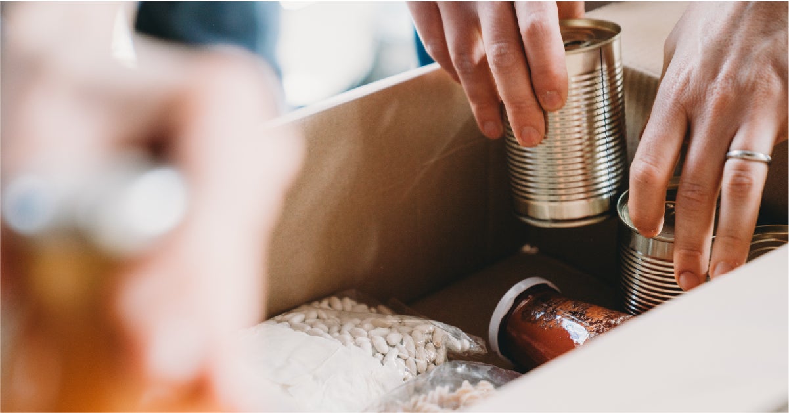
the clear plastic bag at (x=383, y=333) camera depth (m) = 0.52
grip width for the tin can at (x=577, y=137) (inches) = 3
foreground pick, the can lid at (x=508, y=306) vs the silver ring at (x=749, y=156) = silver ring
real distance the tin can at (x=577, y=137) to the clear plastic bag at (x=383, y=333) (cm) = 16
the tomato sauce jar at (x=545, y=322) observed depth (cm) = 52
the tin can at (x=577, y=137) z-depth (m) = 0.52
